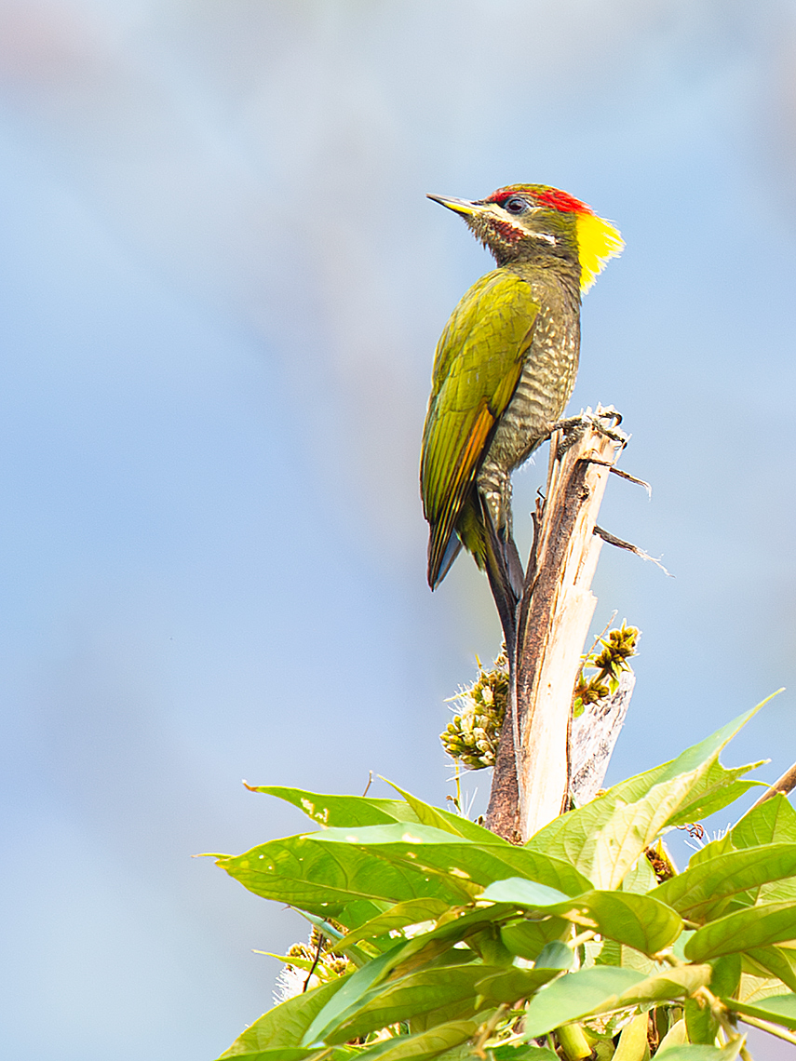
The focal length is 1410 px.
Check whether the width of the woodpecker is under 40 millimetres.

no

